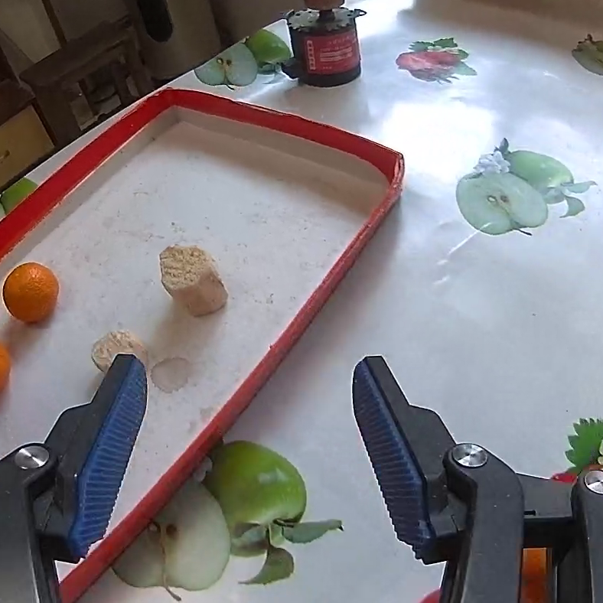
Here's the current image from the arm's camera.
Please estimate how far the tray seen at <282, 195> lies from the tan chunk seen at <189, 271>.
a) 92 millimeters
b) 185 millimeters
Answer:
a)
Estimate the distance from the camera to the tray seen at <282, 195>.
a) 293 millimeters
b) 626 millimeters
Answer:
a)
How wide is the tan chunk seen at <189, 271> from the gripper's point of view?
a) 40 millimeters
b) 26 millimeters
Answer:
b)
How long is the tan chunk seen at <189, 271> in reality?
a) 68 millimeters
b) 21 millimeters
c) 37 millimeters
Answer:
c)
The tan chunk seen at <189, 271> — depth?
a) 451 millimeters
b) 229 millimeters
c) 117 millimeters
Answer:
b)
